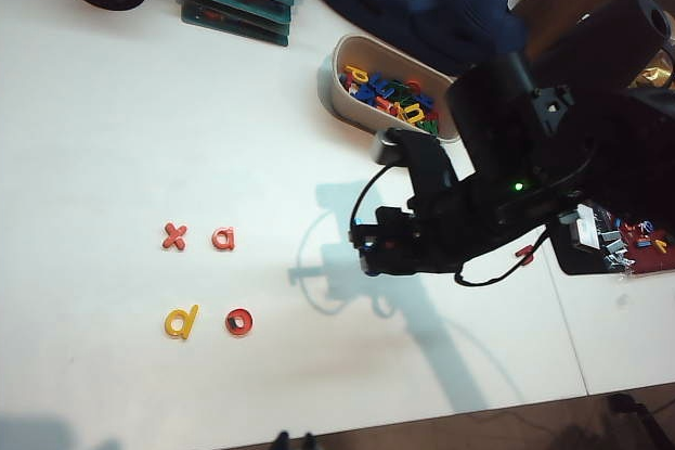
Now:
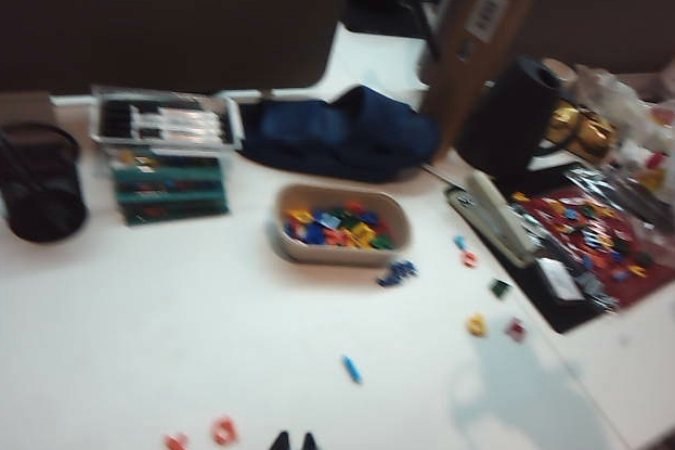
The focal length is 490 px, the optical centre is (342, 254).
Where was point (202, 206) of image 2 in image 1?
[263, 27]
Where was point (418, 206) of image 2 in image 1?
hidden
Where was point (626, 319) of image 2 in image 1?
[632, 284]
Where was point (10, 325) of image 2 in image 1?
[48, 73]
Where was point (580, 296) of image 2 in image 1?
[597, 246]
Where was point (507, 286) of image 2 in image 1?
hidden
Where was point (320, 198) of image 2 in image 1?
[382, 63]
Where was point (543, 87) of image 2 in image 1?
[650, 27]
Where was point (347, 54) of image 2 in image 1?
out of view
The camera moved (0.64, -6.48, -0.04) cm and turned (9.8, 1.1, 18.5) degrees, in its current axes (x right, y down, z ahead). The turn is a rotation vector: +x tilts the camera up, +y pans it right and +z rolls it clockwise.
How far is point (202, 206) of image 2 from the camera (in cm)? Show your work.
Same point in image 1: (263, 27)
Lens distortion: small
Without the rotation = (263, 27) rotated by (-9.8, -1.1, -18.5) degrees = (207, 156)
Disparity in y = 156 - 206 = -50 px
Pixels from centre = 156 - 254 = -98 px
Depth = (focal length * move down - pixels from centre * move ahead) / disparity = (490 * (-6.48) - (-98) * (-0.04)) / (-50) = (-3175.2 - 3.92) / (-50) = -3179.12 / (-50) = 63.6 cm
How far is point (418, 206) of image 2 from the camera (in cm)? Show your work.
Same point in image 1: hidden, so can't triangulate
Depth ~ 77.7 cm
